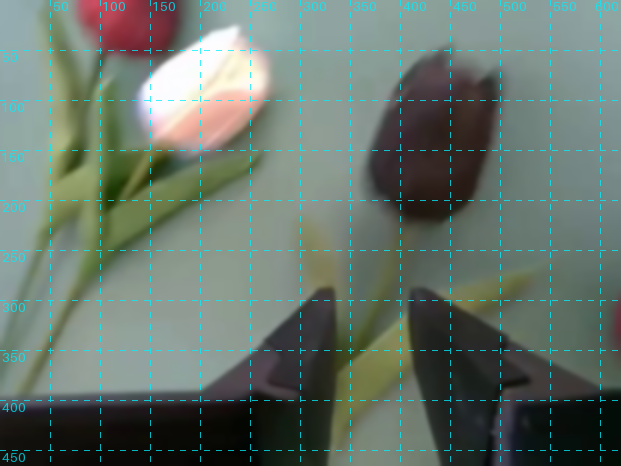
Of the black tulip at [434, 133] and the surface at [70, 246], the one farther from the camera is the surface at [70, 246].
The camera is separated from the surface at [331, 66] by 15.1 centimeters.
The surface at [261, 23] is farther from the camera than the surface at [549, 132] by 4.3 centimeters.
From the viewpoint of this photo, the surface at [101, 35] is 16.7 centimeters away.
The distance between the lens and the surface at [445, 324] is 8.0 centimeters.
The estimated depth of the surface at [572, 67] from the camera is 11.5 centimeters.
